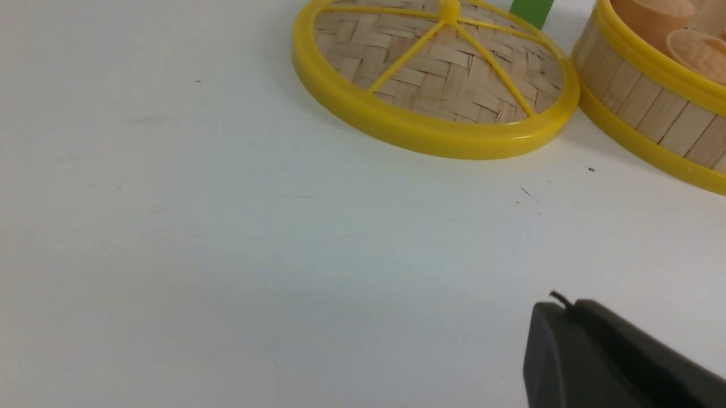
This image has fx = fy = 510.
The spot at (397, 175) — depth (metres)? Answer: 0.306 m
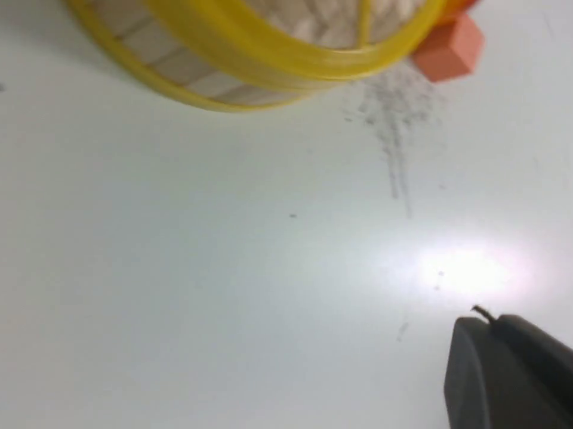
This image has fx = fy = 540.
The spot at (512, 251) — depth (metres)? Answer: 0.493 m
